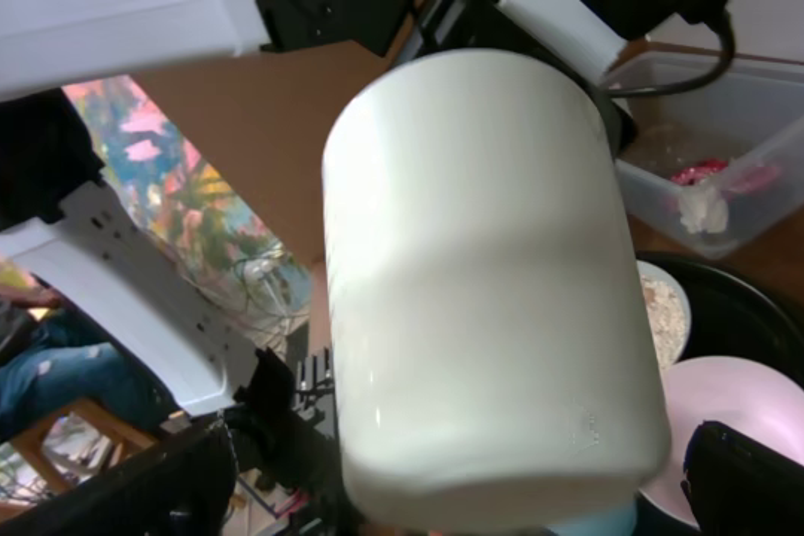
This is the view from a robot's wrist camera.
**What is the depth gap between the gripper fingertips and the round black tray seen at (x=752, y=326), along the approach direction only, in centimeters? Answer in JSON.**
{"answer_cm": 27.3}

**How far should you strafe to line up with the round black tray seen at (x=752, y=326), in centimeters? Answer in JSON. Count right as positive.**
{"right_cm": 24.0}

